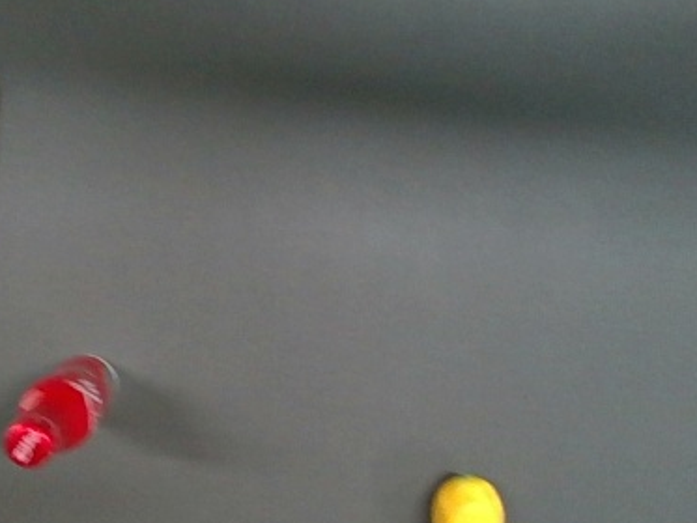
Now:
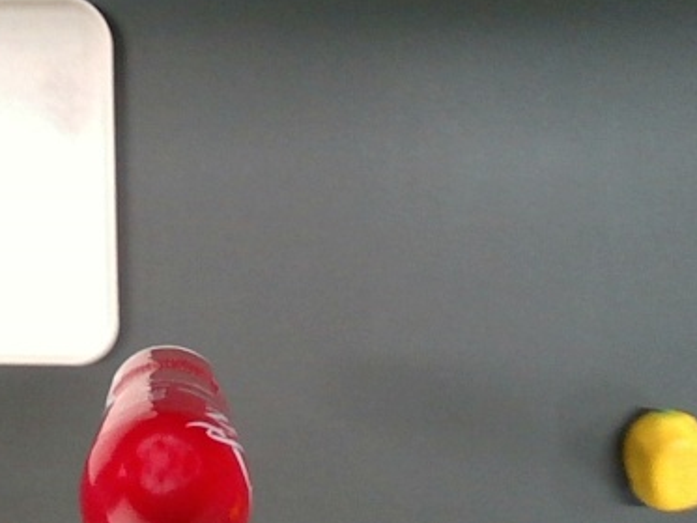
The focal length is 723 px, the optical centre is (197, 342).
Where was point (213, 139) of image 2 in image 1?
[70, 187]
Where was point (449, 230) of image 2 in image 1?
[279, 291]
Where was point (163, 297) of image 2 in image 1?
[12, 328]
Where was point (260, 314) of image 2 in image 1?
[101, 352]
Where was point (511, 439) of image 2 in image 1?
[328, 492]
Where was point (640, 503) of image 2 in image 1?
out of view
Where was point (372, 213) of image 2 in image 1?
[210, 269]
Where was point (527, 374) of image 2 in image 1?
[346, 431]
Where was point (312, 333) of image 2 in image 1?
[149, 374]
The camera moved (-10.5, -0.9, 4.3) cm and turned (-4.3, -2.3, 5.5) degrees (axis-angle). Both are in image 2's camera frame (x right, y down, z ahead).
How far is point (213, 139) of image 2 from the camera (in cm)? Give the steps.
Same point in image 1: (70, 187)
Lens distortion: small
Corrected for the turn = (70, 187) rotated by (4.3, 2.3, -5.5) degrees = (81, 142)
Disparity in x = 81 − 213 = -132 px
Pixels from centre = 81 − 197 = -116 px
Depth = (focal length × move right − pixels from centre × move ahead) ÷ disparity = (723 × (-10.5) − (-116) × 4.3) ÷ (-132) = (-7591.5 − (-498.8)) ÷ (-132) = -7092.7 ÷ (-132) = 53.7 cm
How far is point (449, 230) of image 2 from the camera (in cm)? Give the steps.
Same point in image 1: (279, 291)
Lens distortion: small
Corrected for the turn = (279, 291) rotated by (4.3, 2.3, -5.5) degrees = (301, 227)
Disparity in x = 301 − 449 = -148 px
Pixels from centre = 301 − 197 = 104 px
Depth = (focal length × move right − pixels from centre × move ahead) ÷ disparity = (723 × (-10.5) − 104 × 4.3) ÷ (-148) = (-7591.5 − 447.2) ÷ (-148) = -8038.7 ÷ (-148) = 54.3 cm
